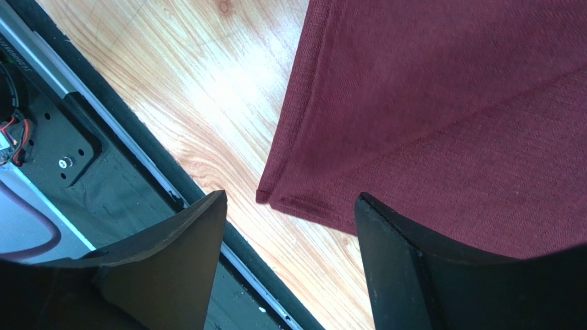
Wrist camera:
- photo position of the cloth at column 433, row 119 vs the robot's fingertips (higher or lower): higher
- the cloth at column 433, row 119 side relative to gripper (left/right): right
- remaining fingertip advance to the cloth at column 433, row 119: 5.2 centimeters
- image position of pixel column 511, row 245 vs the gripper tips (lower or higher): lower
